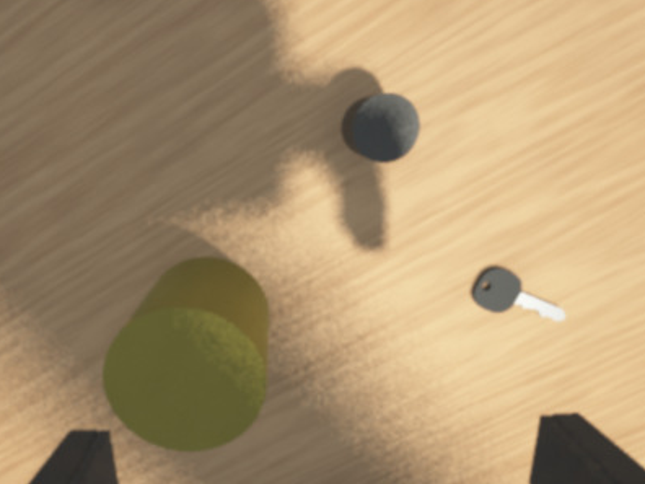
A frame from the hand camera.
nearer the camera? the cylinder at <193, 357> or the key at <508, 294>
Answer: The cylinder is the nearer one.
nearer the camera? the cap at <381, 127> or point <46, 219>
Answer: The cap at <381, 127> is the nearer one.
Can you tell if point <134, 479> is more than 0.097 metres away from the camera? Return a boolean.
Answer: True
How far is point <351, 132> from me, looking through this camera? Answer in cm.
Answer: Maybe 16.7 centimetres.
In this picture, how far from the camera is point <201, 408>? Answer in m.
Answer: Roughly 0.154 metres from the viewpoint.
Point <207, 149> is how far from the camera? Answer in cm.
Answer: Maybe 18.9 centimetres.
